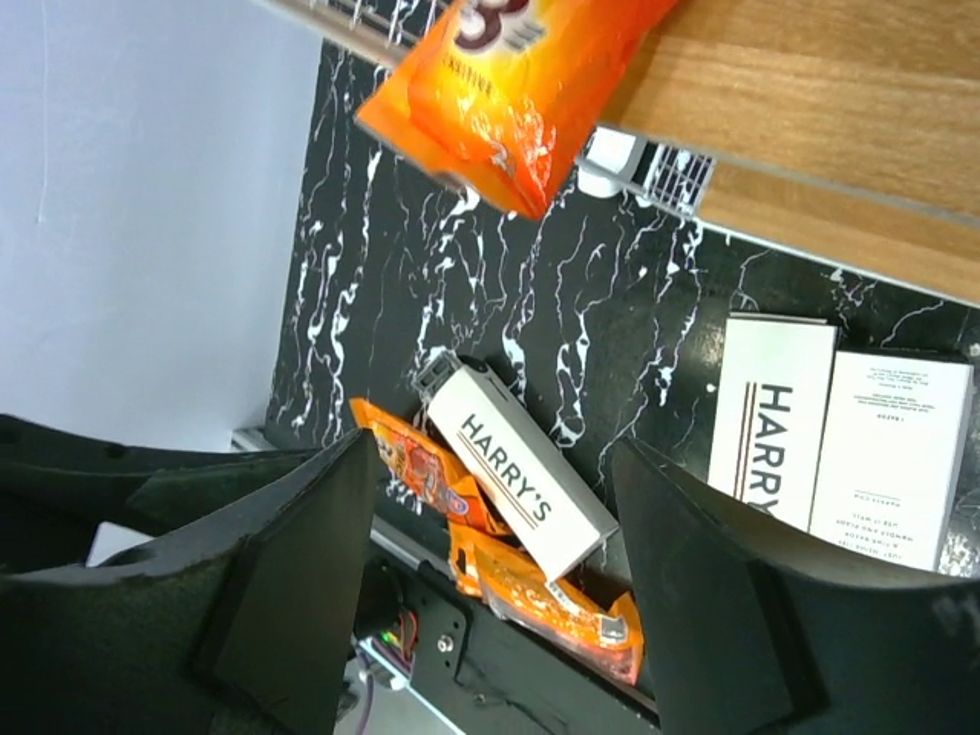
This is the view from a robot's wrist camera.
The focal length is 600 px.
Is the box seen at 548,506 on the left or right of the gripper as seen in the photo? right
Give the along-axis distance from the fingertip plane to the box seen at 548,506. 12.1 centimetres
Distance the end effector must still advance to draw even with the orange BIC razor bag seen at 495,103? 6.2 centimetres
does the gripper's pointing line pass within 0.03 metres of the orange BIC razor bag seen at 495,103 no
